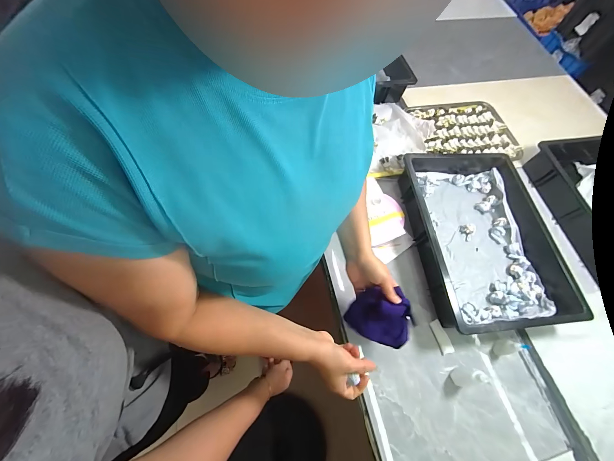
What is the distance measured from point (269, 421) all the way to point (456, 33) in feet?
5.919

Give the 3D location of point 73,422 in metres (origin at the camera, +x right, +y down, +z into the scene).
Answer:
(-0.166, 0.137, 0.187)

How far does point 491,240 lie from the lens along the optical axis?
694 mm

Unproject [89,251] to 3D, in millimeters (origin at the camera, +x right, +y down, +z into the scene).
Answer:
(-159, 16, 191)

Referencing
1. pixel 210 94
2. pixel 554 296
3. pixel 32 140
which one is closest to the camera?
pixel 32 140

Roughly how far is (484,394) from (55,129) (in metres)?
0.751

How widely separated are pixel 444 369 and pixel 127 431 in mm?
568

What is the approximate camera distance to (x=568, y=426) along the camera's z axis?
526 millimetres

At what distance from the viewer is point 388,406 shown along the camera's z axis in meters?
0.521

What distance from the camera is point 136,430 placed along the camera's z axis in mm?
353

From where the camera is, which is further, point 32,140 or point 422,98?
point 422,98

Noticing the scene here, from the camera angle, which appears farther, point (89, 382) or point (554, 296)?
point (554, 296)

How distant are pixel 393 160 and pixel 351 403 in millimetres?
1023

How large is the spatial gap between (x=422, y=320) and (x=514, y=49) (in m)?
1.201

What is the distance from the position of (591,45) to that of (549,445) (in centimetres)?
217.9

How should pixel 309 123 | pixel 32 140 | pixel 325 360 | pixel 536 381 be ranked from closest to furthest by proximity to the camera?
pixel 32 140 → pixel 309 123 → pixel 325 360 → pixel 536 381

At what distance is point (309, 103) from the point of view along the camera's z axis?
25.9 cm

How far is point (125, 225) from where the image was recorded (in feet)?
0.633

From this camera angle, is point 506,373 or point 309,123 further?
point 506,373

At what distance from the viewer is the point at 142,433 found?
1.166 ft

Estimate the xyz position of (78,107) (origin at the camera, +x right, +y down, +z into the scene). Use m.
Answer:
(-0.127, -0.068, 0.146)

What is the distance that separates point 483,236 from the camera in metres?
0.697

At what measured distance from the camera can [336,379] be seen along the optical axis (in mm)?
394
